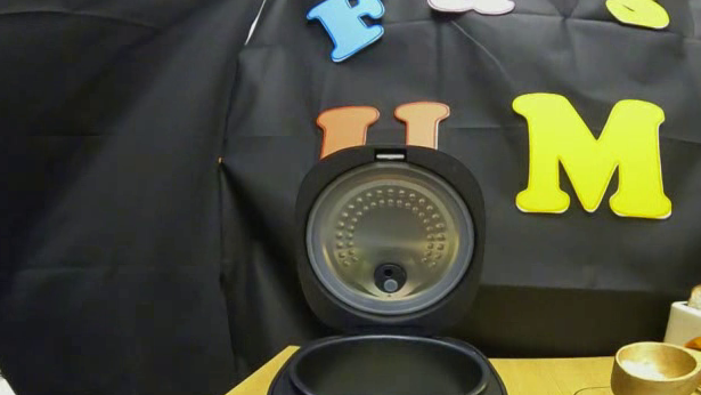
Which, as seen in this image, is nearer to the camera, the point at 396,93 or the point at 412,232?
the point at 412,232

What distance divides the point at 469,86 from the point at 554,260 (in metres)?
0.472

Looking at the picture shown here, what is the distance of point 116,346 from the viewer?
0.637 meters

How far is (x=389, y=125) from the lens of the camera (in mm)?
826

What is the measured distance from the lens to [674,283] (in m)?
0.495

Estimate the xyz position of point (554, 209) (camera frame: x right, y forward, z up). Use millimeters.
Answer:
(392, 625, -10)

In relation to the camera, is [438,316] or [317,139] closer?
[438,316]

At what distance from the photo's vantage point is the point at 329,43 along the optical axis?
3.098 feet

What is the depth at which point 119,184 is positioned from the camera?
2.320 ft

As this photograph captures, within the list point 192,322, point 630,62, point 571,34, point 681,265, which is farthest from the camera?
point 192,322

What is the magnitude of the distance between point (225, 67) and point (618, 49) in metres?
0.988

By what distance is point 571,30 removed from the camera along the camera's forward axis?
65.1 centimetres

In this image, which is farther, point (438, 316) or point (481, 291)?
point (481, 291)

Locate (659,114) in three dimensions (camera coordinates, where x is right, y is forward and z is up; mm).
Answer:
(619, 542, 252)

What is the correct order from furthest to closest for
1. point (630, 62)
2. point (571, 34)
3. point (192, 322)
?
point (192, 322)
point (571, 34)
point (630, 62)

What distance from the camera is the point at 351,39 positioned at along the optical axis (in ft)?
3.004

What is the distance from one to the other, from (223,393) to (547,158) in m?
1.014

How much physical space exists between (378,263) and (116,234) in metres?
0.624

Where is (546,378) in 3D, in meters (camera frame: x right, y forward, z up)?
(0.348, 0.498, -0.355)

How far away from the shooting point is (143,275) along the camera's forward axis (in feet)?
2.370

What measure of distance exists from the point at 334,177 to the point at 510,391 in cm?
47.4

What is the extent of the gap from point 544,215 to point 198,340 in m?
0.862

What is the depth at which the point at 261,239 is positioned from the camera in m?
0.879
